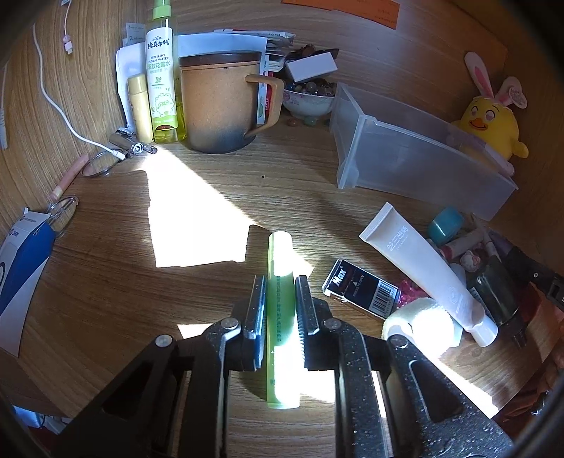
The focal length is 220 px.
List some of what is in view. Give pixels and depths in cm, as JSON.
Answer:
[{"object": "green tube", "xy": [280, 299], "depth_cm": 11.2}, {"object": "repellent spray bottle", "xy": [160, 80], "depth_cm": 18.2}, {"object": "wooden desk", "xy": [197, 225], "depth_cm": 16.2}, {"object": "brown lidded mug", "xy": [219, 105], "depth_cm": 18.3}]

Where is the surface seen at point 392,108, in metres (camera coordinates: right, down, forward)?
(0.169, -0.183, 0.264)

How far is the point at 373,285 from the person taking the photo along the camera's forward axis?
0.429 ft

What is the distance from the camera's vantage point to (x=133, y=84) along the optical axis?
0.18 m

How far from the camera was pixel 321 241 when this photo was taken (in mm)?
162

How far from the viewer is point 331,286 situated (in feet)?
0.42

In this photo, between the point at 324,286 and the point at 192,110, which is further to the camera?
the point at 192,110

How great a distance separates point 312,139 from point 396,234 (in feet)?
0.64

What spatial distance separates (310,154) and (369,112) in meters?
0.14

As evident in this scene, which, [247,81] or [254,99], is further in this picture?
[254,99]

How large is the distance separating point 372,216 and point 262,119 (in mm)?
215

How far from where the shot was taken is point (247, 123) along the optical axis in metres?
0.21

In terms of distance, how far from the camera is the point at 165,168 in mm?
209

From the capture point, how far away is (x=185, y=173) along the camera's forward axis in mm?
204

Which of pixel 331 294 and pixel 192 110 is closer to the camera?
pixel 331 294

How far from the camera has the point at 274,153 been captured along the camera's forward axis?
242 millimetres

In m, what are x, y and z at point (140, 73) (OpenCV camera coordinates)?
(-0.178, -0.195, 0.175)

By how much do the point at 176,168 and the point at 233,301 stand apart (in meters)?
0.16
